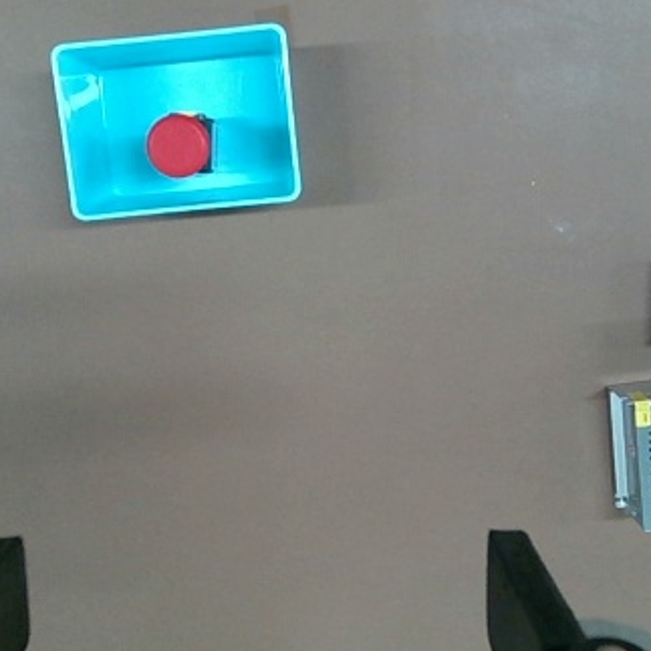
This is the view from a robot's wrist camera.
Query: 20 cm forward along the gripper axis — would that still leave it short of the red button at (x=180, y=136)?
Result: Yes.
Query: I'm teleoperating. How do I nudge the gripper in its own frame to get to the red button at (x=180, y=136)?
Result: Left: 0.068 m, then up: 0.107 m, then forward: 0.315 m.
